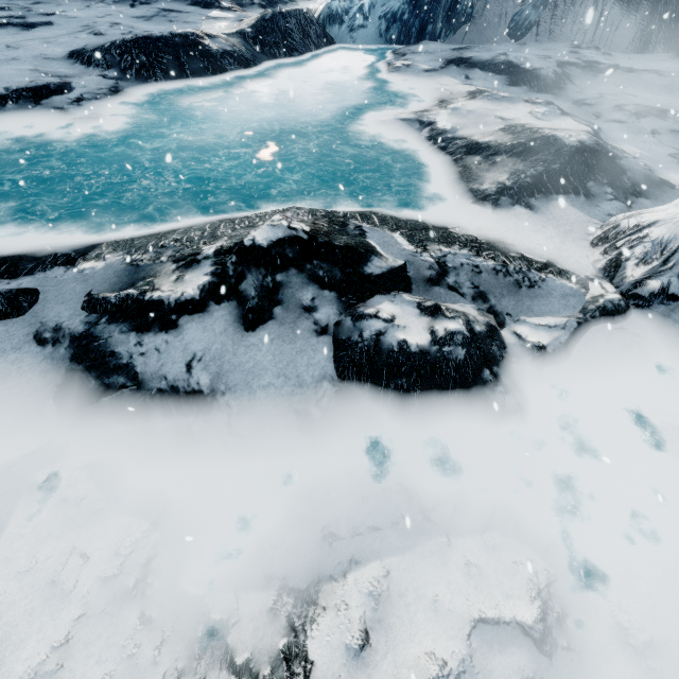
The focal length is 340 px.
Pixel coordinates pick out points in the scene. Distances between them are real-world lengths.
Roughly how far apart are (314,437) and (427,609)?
1.76 metres

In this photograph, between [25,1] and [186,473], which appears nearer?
[186,473]

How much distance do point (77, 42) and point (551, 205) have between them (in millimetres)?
17710

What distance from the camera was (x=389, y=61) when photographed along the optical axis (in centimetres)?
1449

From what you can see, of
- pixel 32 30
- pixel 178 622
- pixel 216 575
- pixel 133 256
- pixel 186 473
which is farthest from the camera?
pixel 32 30

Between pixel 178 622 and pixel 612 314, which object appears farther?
pixel 612 314

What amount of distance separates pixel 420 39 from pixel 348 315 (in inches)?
788

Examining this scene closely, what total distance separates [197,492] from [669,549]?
4.55m

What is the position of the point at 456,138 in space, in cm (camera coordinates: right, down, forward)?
(300, -515, 870)

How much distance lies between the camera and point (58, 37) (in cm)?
1330

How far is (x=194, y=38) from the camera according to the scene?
12516 millimetres

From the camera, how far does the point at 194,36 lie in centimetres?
1256

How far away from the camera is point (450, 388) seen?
13.0 ft

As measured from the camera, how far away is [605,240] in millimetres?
5836

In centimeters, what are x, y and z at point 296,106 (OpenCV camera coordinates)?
(-142, -771, 1124)

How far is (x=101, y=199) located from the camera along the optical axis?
6891 mm

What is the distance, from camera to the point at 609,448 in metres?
3.89

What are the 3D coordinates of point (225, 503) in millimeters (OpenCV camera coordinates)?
(-1121, 1612, 3338)

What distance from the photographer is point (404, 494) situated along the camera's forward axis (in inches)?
131

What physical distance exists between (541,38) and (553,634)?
75.8 feet

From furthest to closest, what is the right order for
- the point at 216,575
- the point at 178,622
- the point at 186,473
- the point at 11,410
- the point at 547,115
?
the point at 547,115 → the point at 11,410 → the point at 186,473 → the point at 216,575 → the point at 178,622

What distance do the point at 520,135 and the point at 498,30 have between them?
1435 centimetres
